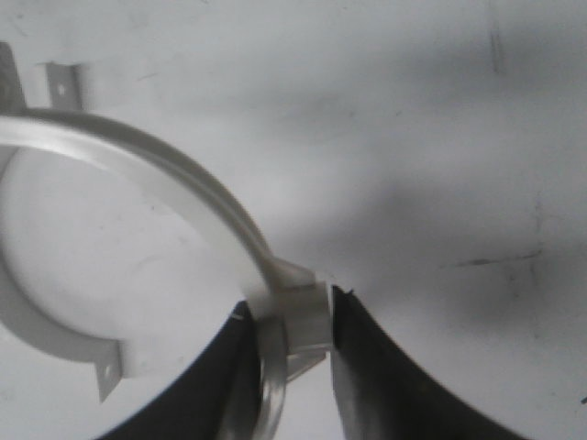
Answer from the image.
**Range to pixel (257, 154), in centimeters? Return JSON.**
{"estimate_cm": 20.3}

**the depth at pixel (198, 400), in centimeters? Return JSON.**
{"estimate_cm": 7.2}

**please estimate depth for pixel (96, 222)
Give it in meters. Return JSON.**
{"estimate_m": 0.218}

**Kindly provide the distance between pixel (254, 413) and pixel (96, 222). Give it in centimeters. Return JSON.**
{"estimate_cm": 15.3}

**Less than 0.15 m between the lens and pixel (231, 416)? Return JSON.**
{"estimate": true}

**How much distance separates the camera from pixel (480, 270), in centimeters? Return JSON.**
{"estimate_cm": 20.0}

